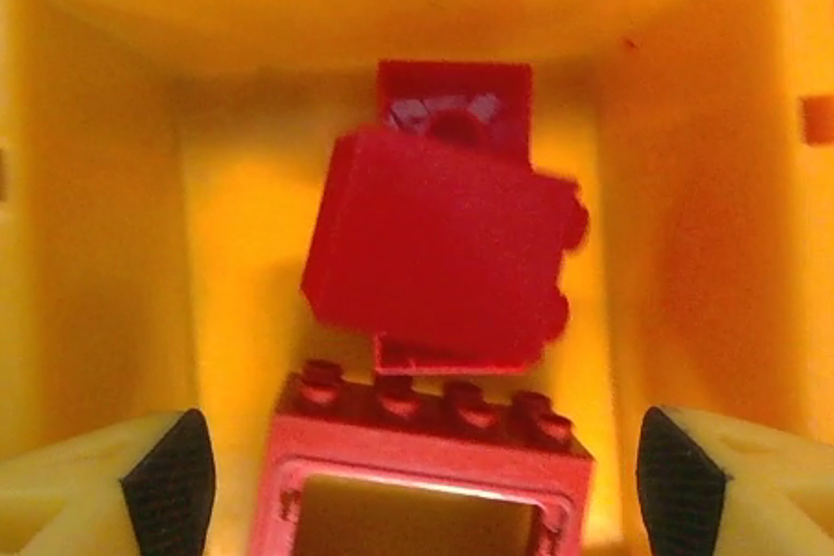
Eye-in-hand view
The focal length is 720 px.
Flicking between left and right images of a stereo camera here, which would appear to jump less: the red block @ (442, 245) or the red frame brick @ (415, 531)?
the red frame brick

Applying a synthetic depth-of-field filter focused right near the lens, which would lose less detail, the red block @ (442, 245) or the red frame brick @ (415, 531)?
the red block

